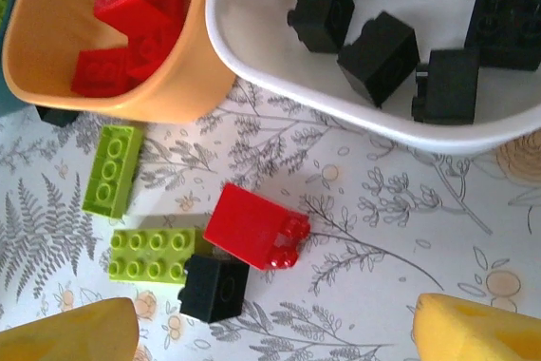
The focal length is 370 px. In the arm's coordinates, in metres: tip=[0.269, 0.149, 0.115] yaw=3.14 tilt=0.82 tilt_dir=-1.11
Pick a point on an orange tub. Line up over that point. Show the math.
Orange tub: at (54, 26)
Going straight down, the gripper lands at: (364, 294)
Error right in the image: about -0.197 m
Error up in the image: about 0.189 m
Image right, in the arm's axes = (cos(yaw), sin(yaw)) = (cos(3.14), sin(3.14)) = (-1.000, 0.002)
Image up, in the arm's axes = (-sin(yaw), cos(yaw)) = (-0.002, -1.000)
Move = error right * image right + error up * image up = -0.197 * (-1.000, 0.002) + 0.189 * (-0.002, -1.000) = (0.197, -0.189) m
New position = tip + move = (0.269, 0.149) + (0.197, -0.189) = (0.466, -0.040) m
Distance to move = sqrt(0.197^2 + (-0.189)^2) = 0.273 m
Already lined up (within 0.02 m)? 0.273 >= 0.02, so no
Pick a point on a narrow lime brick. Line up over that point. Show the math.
Narrow lime brick: at (111, 179)
Going straight down, the gripper lands at: (364, 294)
Error right in the image: about -0.163 m
Error up in the image: about 0.077 m
Image right, in the arm's axes = (cos(yaw), sin(yaw)) = (cos(3.14), sin(3.14)) = (-1.000, 0.002)
Image up, in the arm's axes = (-sin(yaw), cos(yaw)) = (-0.002, -1.000)
Move = error right * image right + error up * image up = -0.163 * (-1.000, 0.002) + 0.077 * (-0.002, -1.000) = (0.163, -0.077) m
New position = tip + move = (0.269, 0.149) + (0.163, -0.077) = (0.432, 0.072) m
Distance to move = sqrt(0.163^2 + (-0.077)^2) = 0.180 m
Already lined up (within 0.02 m)? 0.180 >= 0.02, so no
